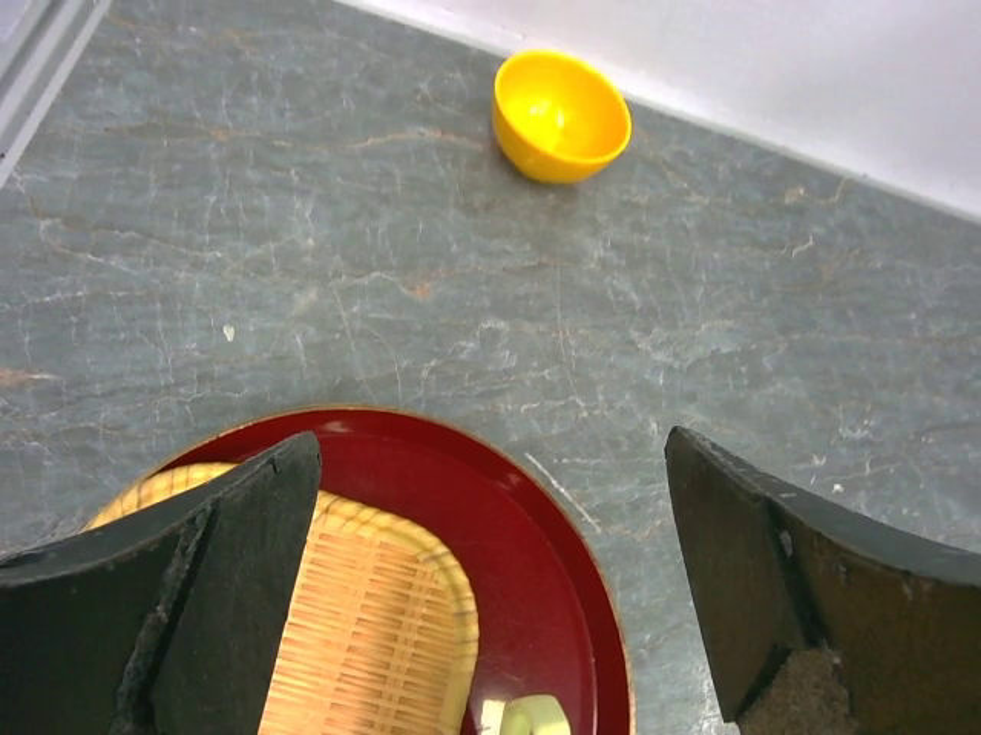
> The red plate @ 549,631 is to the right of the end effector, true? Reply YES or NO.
YES
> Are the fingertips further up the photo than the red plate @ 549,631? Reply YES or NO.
YES
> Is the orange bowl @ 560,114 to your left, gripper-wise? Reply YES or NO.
NO
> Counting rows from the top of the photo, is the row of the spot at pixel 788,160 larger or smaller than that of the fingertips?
smaller
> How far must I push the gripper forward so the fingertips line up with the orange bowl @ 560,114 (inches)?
around 15.6 inches
